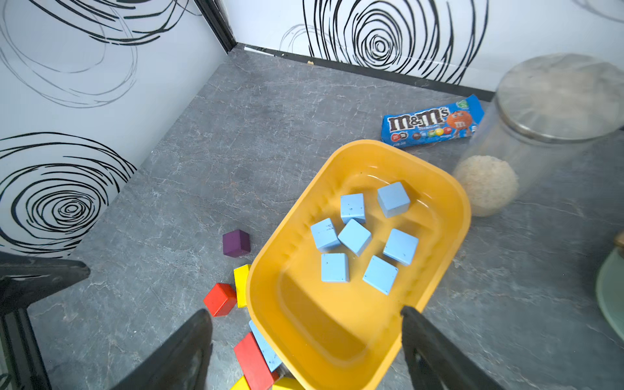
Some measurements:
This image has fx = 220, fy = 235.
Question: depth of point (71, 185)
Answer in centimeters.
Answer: Around 47.7 centimeters.

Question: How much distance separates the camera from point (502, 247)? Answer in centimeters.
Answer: The depth is 24.8 centimeters.

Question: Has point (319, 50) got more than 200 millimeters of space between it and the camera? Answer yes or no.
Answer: yes

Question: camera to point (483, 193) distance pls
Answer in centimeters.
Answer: Maybe 22.8 centimeters.

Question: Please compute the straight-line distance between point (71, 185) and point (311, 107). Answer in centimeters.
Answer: About 54.5 centimeters, straight-line.

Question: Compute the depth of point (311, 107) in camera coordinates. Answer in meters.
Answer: Roughly 0.414 meters from the viewpoint.

